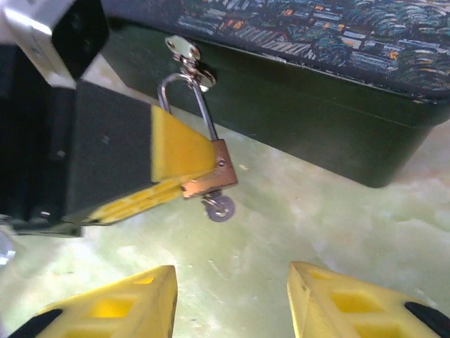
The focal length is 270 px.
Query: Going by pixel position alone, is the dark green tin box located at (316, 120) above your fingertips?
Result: Yes.
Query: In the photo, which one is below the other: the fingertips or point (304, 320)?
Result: In the photo, point (304, 320) is below the fingertips.
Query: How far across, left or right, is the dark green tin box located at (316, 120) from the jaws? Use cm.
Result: Just about 4.4 cm right.
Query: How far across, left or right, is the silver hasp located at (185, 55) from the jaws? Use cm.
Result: Just about 2.5 cm left.
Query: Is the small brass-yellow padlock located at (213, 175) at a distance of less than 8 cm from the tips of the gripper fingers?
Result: Yes
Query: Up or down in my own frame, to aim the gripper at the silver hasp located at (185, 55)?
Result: To aim directly at the silver hasp located at (185, 55), the end effector must shift, in its own frame, up.
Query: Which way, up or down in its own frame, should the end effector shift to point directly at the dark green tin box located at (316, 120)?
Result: For pointing at the dark green tin box located at (316, 120), the required vertical shift in the tool frame is up.
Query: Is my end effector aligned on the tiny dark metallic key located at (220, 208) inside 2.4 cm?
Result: Yes
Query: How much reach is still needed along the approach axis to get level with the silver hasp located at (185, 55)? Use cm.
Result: 9.2 cm in the pointing direction.
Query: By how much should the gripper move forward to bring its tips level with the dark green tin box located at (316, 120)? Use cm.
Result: The dark green tin box located at (316, 120): 6.9 cm.
